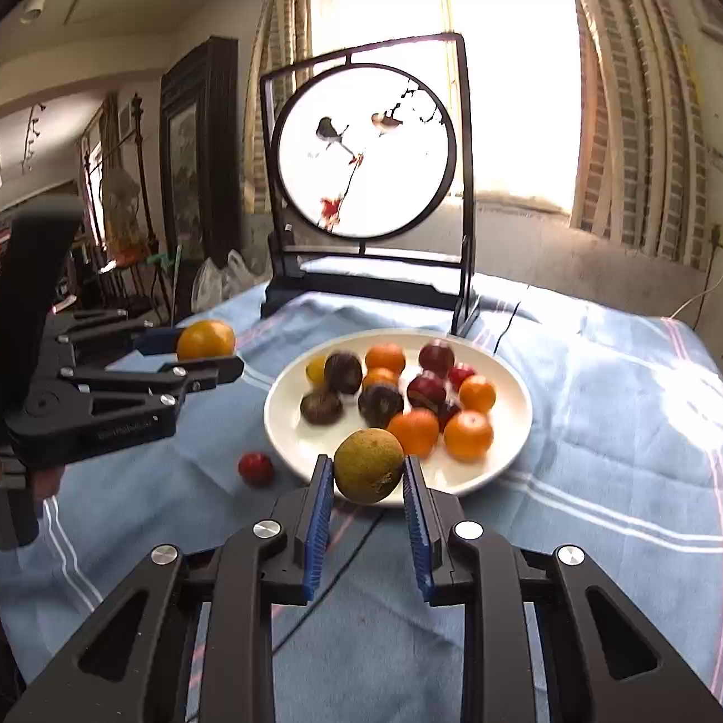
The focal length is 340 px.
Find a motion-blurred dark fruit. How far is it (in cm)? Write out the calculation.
Pixel: (343, 372)
Opposite edges: (343, 351), (343, 393)
Apparent size = 393 − 351 = 42 px
True size ≈ 4.3 cm
Distance from the camera = focal length × true size ÷ apparent size = 340 × 4.3 ÷ 42 = 34.8 cm
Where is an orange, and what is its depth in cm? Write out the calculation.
Pixel: (466, 432)
Opposite edges: (460, 412), (476, 460)
Apparent size = √((476 − 460)² + (460 − 412)²) = 51 px
True size ≈ 4.3 cm
Distance from the camera = focal length × true size ÷ apparent size = 340 × 4.3 ÷ 51 = 28.7 cm
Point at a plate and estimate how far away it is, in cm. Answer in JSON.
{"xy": [297, 440], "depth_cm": 31.1}
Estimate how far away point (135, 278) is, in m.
2.54
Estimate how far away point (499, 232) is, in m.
1.01
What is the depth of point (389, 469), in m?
0.12
